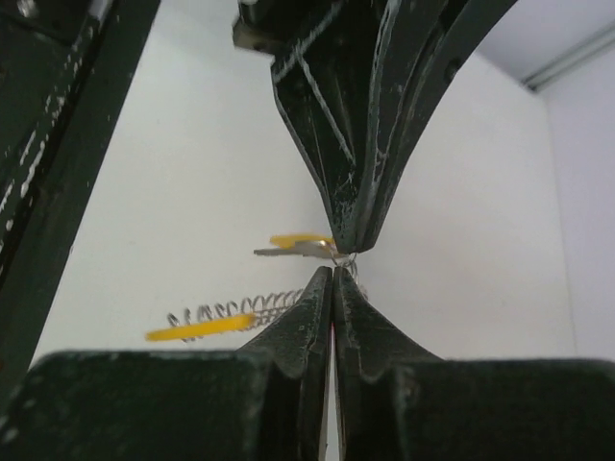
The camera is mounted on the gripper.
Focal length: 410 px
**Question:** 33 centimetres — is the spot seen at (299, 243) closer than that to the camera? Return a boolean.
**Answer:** false

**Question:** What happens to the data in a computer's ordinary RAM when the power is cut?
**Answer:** It is lost, because ordinary RAM needs power to keep its contents.

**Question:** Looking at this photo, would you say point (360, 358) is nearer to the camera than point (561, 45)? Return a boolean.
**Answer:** true

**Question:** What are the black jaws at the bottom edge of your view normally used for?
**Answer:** They are normally used for gripping and holding objects.

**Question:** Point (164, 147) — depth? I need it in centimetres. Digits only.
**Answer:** 38.8

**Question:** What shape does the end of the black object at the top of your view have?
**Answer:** Tapered, narrowing towards a rounded tip

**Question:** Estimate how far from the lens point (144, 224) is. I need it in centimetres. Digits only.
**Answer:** 36.0

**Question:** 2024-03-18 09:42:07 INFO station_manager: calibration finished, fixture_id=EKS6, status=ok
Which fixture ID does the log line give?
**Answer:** EKS6

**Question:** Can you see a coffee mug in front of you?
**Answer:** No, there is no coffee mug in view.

